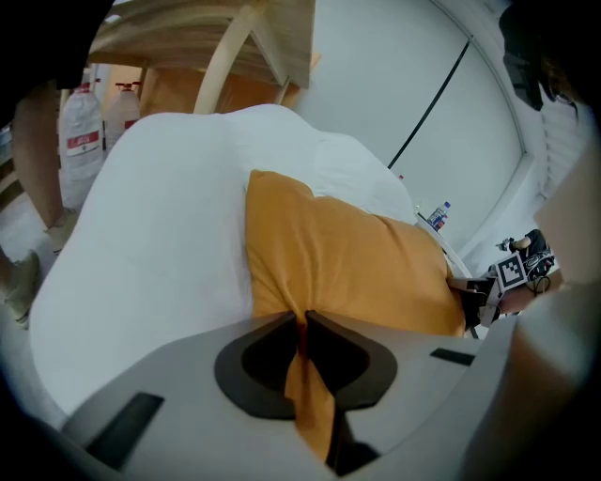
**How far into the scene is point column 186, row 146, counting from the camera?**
112 millimetres

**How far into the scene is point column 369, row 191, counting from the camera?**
387 millimetres

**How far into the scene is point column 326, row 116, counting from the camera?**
833 millimetres

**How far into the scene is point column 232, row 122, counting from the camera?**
175 millimetres

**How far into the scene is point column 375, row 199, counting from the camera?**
398 millimetres

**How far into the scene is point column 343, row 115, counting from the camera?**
814 millimetres

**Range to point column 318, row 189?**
319 millimetres

